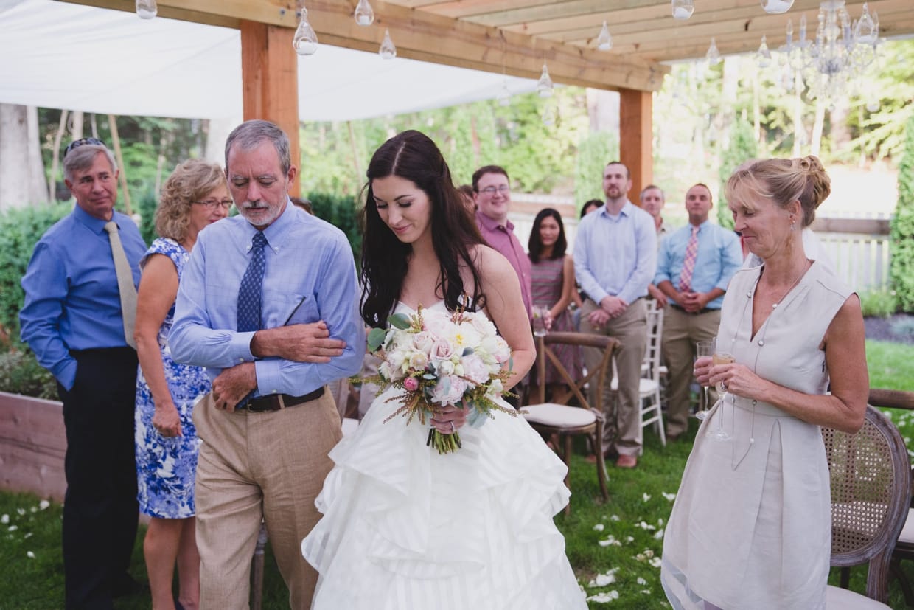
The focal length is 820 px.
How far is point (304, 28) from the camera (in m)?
4.484
